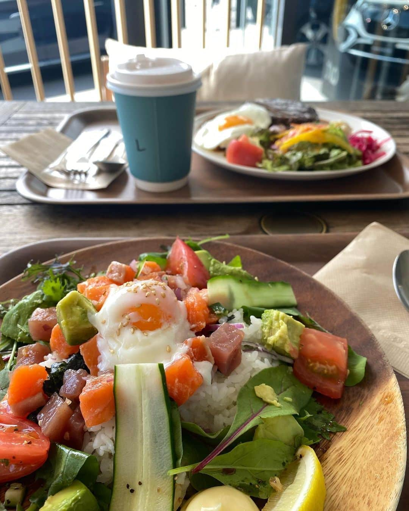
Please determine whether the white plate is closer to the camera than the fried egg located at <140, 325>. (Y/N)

N

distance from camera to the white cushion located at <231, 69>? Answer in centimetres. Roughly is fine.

102 cm

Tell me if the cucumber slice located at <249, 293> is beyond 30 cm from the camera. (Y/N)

Y

